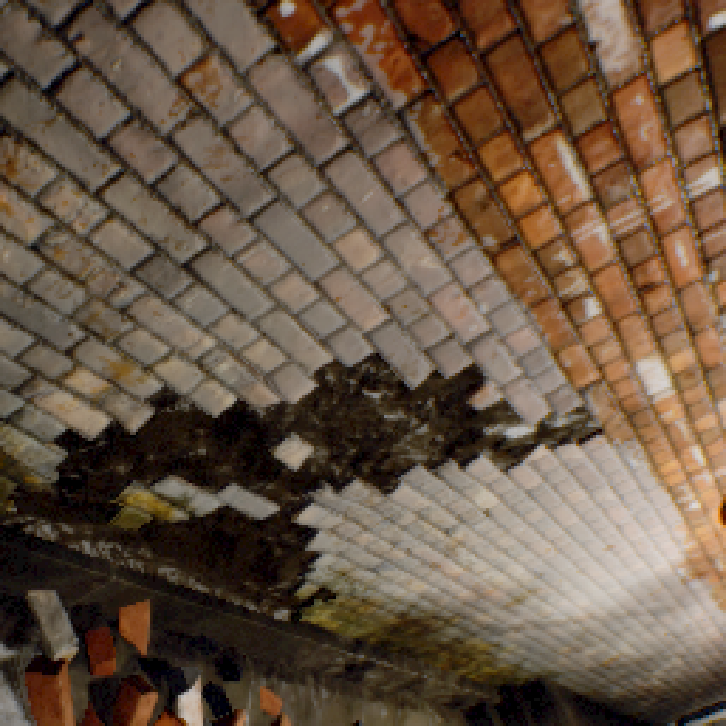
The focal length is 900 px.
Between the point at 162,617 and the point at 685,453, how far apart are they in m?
2.26

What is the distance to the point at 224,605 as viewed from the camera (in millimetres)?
3602

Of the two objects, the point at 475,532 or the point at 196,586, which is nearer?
the point at 196,586

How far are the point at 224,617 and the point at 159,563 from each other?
1.66ft

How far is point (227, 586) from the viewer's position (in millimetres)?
3611

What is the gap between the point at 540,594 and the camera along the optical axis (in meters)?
5.15

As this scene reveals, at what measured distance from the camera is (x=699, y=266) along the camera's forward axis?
9.44 ft

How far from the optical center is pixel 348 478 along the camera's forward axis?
3.20 m

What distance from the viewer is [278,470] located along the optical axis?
3.00 m

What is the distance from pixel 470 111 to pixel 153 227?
70 centimetres

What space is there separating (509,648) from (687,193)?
404cm

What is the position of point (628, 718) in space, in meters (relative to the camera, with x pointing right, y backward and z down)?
(2.68, -9.63, 3.73)

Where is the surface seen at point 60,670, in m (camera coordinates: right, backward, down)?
(-0.98, -2.73, 1.01)

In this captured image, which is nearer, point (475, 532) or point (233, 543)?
point (233, 543)

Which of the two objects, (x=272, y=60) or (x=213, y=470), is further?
(x=213, y=470)

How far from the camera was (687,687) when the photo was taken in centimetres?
934

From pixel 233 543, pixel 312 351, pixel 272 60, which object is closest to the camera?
pixel 272 60

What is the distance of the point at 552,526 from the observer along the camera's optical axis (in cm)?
432

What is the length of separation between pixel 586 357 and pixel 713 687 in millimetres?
8012

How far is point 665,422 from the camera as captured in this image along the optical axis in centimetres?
373

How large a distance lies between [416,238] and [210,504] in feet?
3.86

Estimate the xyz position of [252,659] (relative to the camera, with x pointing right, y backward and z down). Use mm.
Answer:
(-516, -4074, 1397)

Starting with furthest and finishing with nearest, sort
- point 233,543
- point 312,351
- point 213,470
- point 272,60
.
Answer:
1. point 233,543
2. point 213,470
3. point 312,351
4. point 272,60
